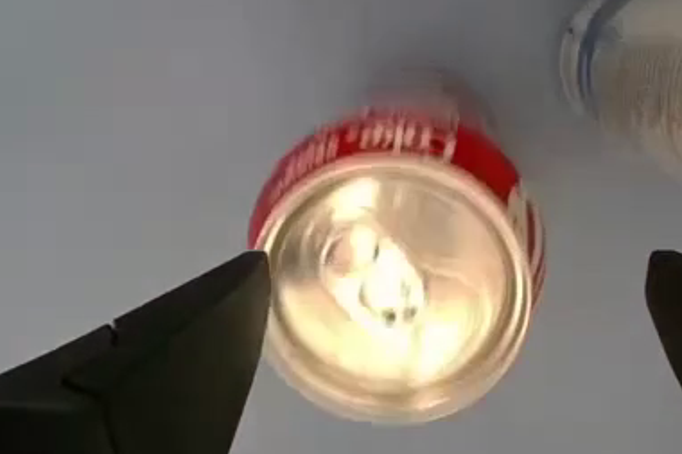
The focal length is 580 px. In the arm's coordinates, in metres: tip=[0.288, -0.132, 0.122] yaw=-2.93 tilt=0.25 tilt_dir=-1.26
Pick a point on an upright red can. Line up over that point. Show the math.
Upright red can: at (399, 264)
Going straight down, the gripper lands at: (459, 277)
Error right in the image ≈ -0.010 m
Error up in the image ≈ 0.004 m
Image right, in the arm's axes = (cos(yaw), sin(yaw)) = (cos(-2.93), sin(-2.93)) = (-0.978, -0.210)
Image up, in the arm's axes = (-sin(yaw), cos(yaw)) = (0.210, -0.978)
Move = error right × image right + error up × image up = -0.010 × (-0.978, -0.210) + 0.004 × (0.210, -0.978) = (0.011, -0.002) m
New position = tip + move = (0.288, -0.132) + (0.011, -0.002) = (0.299, -0.134) m
Length of the move = √(0.011² + (-0.002)²) = 0.011 m
Lined up to begin with (within 0.02 m)? 0.011 < 0.02, so yes
